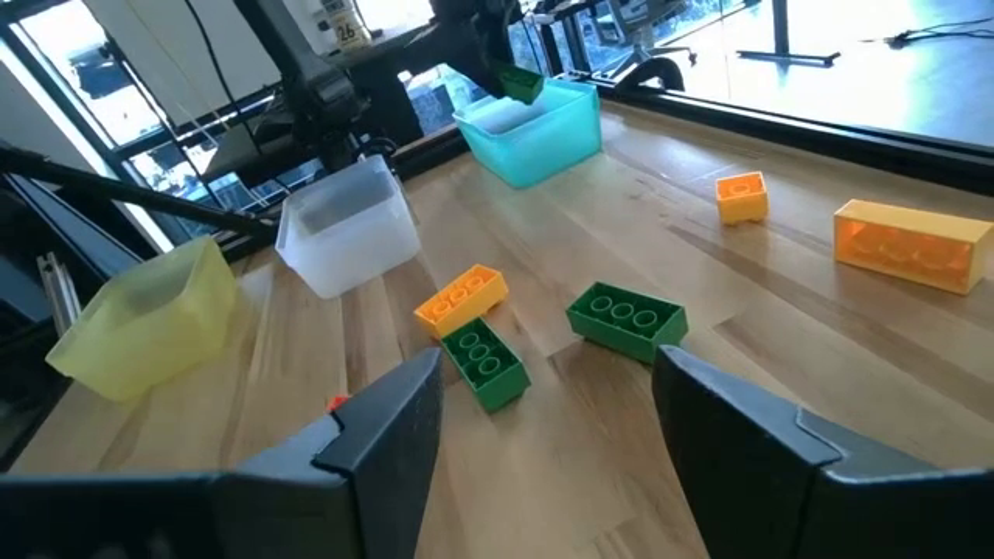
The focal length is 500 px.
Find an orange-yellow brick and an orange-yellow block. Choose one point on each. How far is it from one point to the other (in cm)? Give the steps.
Orange-yellow brick: pixel (740, 191), depth ≈ 35.3 cm
Orange-yellow block: pixel (917, 246), depth ≈ 25.5 cm
Difference in the image plane ≈ 6.4 cm
Depth difference = 35.3 - 25.5 = 9.8 cm
Distance = √(difference in the image plane² + depth difference²) = √(6.4² + 9.8²) = 11.7 cm
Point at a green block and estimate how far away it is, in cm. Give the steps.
Position in the image: (623, 319)
Edge pixels: (574, 304), (678, 339)
Size in pixels = √((678 - 574)² + (339 - 304)²) = 110 px
Physical size ≈ 6.6 cm
Distance from the camera = focal length · physical size / size in pixels = 500 · 6.6 / 110 = 30.0 cm
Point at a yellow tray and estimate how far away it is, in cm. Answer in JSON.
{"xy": [149, 328], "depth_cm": 44.1}
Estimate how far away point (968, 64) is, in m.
2.333
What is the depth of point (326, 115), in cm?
60.4
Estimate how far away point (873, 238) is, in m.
0.272
